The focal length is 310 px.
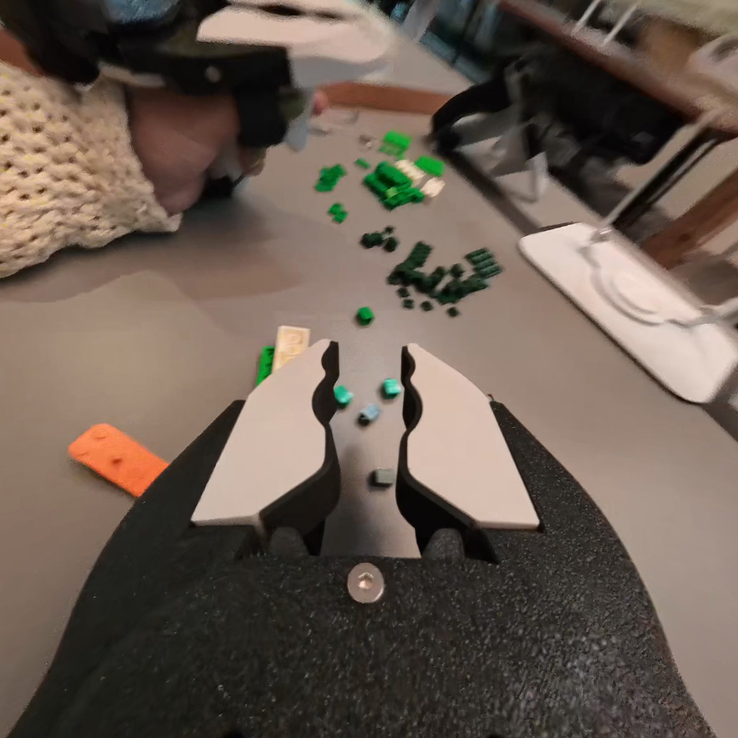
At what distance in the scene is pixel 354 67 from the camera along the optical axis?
0.518 feet

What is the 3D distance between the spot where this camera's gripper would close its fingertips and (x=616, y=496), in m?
0.189

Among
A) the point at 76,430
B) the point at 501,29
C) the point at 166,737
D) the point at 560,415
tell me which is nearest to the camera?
the point at 166,737

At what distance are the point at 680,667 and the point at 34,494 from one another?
30.4 centimetres

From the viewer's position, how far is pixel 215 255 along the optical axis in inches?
8.57

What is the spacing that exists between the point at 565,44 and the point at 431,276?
1.748 meters

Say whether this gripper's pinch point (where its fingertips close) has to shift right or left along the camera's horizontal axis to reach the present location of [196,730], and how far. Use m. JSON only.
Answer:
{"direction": "left", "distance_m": 0.020}

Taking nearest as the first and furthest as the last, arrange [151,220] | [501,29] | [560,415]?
1. [151,220]
2. [560,415]
3. [501,29]

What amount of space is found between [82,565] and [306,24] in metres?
0.256

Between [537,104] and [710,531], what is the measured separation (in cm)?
43.0

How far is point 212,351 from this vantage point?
0.178m

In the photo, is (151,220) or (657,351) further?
(657,351)

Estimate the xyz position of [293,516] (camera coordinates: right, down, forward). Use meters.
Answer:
(-0.016, 0.032, 0.067)

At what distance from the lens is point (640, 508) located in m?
0.197

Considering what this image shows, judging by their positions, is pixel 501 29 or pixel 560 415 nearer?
pixel 560 415

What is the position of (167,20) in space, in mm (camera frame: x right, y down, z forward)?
(-91, -157, 140)

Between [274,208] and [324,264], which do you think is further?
[274,208]

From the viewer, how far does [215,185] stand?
0.235 meters

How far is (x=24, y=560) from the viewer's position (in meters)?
0.113

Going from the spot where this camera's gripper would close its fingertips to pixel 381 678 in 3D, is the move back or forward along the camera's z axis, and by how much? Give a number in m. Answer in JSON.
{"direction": "back", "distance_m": 0.103}

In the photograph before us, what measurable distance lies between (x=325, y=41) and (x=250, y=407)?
179 millimetres

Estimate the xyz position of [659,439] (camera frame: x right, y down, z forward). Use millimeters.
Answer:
(221, 53, 235)

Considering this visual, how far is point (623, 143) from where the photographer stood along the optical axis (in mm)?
1632

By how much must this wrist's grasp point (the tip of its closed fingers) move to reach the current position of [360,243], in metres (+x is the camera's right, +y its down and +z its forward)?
(-0.008, -0.099, 0.125)

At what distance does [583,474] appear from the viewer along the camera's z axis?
0.654 feet

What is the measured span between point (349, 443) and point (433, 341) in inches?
4.03

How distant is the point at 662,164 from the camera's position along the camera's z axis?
2470mm
